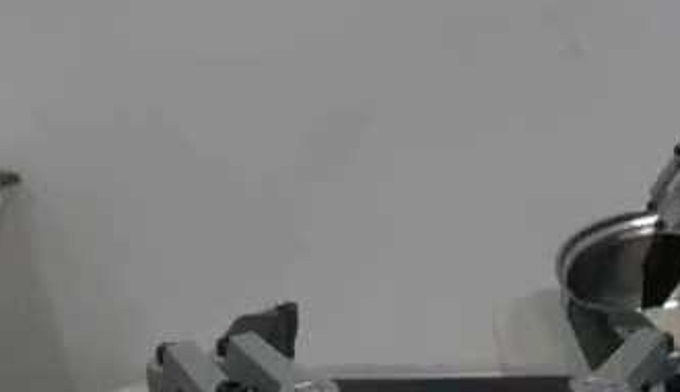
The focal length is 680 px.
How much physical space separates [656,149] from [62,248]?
0.596 meters

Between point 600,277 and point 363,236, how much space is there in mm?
284

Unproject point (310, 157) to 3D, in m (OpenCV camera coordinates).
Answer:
(-0.027, -0.038, 0.662)

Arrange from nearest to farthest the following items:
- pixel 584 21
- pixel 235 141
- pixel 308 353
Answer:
pixel 584 21
pixel 235 141
pixel 308 353

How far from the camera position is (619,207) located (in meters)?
0.652

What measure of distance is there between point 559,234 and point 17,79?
1.788 ft

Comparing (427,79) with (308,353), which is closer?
(427,79)

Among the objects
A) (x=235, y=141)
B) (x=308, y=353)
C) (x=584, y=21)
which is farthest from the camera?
(x=308, y=353)

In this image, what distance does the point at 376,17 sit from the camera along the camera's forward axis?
2.034 ft

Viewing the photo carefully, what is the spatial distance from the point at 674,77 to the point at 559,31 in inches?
4.75

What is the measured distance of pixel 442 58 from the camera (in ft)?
2.053

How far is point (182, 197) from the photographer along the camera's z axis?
0.682 m

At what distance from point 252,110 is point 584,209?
1.112 feet

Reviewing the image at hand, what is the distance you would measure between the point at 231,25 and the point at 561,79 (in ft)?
1.030

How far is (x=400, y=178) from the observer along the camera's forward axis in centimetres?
66.1

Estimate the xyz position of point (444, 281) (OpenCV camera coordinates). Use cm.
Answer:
(10.7, 8.6, 68.8)

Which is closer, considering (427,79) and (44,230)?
(427,79)

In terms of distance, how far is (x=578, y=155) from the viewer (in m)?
0.641

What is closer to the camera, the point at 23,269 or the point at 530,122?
the point at 530,122

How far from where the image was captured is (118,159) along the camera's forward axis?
2.220 feet

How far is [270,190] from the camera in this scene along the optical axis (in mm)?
674

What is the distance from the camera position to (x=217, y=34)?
2.085ft

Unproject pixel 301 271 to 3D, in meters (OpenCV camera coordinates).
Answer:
(-0.037, 0.075, 0.695)
